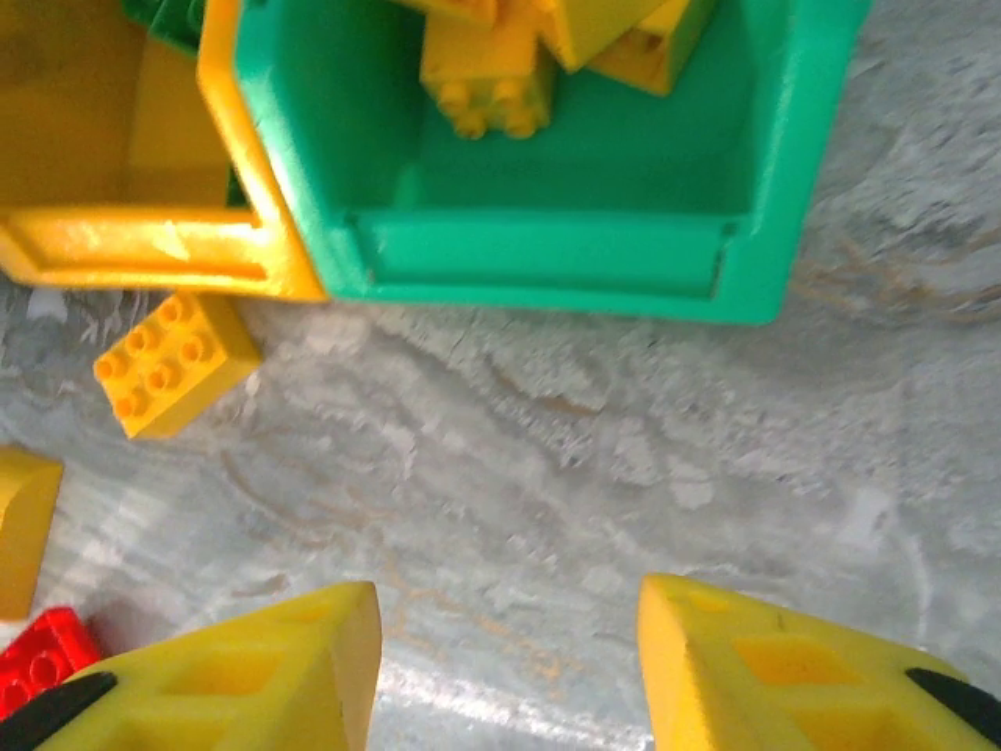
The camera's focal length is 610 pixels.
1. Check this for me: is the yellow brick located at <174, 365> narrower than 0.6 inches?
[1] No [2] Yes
[1] No
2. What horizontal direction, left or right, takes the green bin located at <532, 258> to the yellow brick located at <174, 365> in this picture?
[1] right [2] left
[2] left
